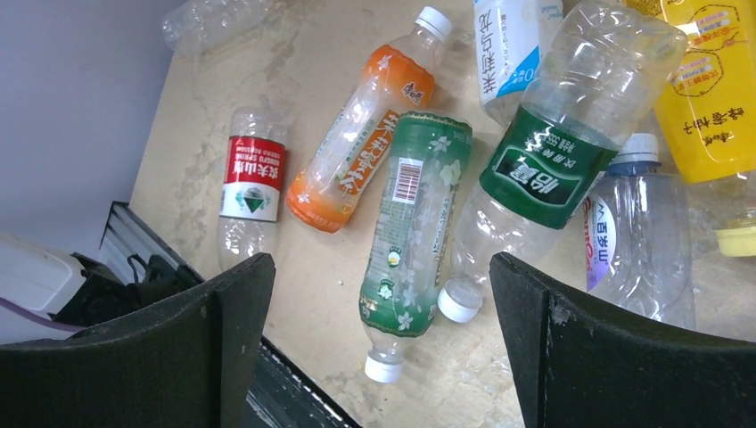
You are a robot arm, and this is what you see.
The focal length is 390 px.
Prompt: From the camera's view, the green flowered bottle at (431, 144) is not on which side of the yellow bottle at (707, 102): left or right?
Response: Right.

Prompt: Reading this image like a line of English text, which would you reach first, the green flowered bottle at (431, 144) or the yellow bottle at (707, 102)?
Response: The green flowered bottle.

